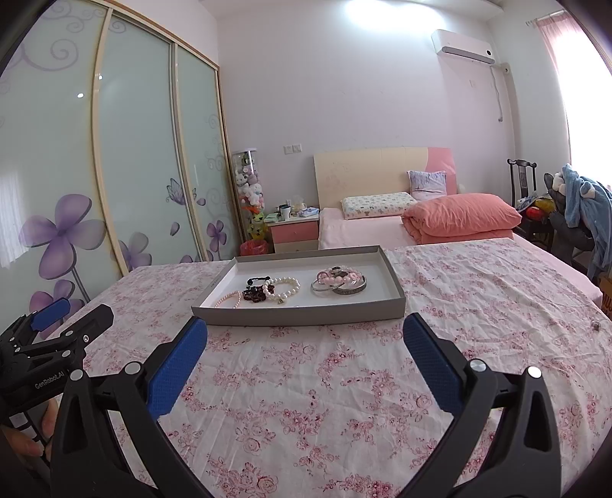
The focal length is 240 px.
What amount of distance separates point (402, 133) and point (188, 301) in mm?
2397

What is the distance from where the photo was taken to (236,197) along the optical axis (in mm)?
2425

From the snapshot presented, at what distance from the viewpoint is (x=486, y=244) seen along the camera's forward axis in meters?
0.473

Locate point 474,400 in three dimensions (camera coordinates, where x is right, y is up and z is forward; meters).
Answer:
(0.048, -0.043, 0.043)

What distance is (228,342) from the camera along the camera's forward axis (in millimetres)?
305

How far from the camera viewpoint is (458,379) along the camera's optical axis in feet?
0.182

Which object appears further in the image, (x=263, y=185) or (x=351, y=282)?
(x=263, y=185)

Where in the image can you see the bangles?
[339, 283]

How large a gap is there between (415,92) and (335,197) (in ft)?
4.820

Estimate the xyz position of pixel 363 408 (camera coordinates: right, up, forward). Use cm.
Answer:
(5.7, -15.4, 18.6)

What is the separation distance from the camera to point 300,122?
2.115 meters

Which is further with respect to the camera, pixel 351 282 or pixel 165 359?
pixel 351 282

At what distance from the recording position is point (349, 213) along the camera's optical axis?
1883 millimetres

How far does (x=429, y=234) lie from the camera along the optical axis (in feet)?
3.748

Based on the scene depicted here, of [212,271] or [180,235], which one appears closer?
[212,271]

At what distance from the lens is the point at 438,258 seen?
1.489ft

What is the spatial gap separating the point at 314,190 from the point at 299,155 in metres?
0.397

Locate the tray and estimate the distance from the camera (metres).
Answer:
[306, 313], 0.311 metres

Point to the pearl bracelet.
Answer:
(285,289)

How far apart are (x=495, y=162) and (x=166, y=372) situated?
3194 mm
